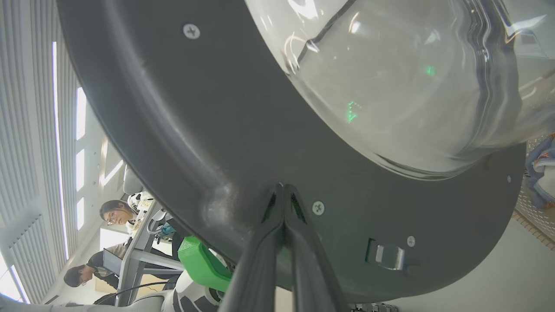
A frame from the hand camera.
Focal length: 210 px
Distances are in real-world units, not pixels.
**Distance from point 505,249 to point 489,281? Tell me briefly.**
~6.5cm

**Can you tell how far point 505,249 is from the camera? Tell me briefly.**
About 37.1cm.

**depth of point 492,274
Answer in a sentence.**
It's about 37.5cm away.

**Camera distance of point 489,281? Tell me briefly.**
37.5cm, roughly.

